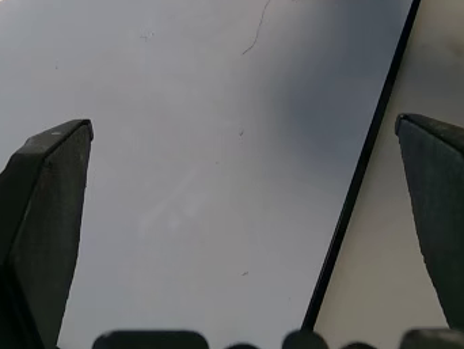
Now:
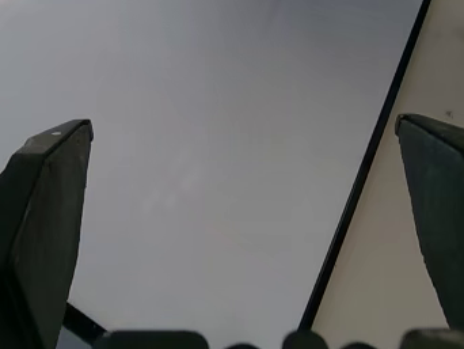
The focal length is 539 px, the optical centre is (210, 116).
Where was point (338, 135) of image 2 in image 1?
[331, 147]
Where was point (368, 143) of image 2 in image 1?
[360, 154]
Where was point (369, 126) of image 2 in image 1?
[361, 138]
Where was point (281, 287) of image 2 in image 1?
[279, 300]
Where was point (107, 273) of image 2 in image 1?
[107, 293]
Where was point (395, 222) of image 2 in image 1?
[389, 232]
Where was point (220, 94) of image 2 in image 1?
[214, 110]
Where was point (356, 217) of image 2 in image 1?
[350, 229]
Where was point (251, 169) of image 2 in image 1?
[247, 184]
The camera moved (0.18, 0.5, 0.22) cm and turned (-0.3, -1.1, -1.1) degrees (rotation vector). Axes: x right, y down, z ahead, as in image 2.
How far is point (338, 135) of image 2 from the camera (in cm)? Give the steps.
Same point in image 1: (331, 147)
Lens distortion: small
With the camera's turn undone = (331, 147) rotated by (0.3, 1.1, 1.1) degrees = (341, 147)
Disparity in y = 147 - 135 = 12 px
Pixels from centre = 147 - 116 = 31 px
Depth = (focal length · move down - pixels from centre · move ahead) / disparity = (539 · 0.5 - 31 · 0.22) / 12 = (269.5 - 6.82) / 12 = 262.68 / 12 = 21.9 cm
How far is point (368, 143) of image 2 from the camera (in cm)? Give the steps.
Same point in image 1: (360, 154)
Lens distortion: small
With the camera's turn undone = (360, 154) rotated by (0.3, 1.1, 1.1) degrees = (370, 154)
Disparity in y = 154 - 143 = 11 px
Pixels from centre = 154 - 116 = 38 px
Depth = (focal length · move down - pixels from centre · move ahead) / disparity = (539 · 0.5 - 38 · 0.22) / 11 = (269.5 - 8.36) / 11 = 261.14 / 11 = 23.7 cm
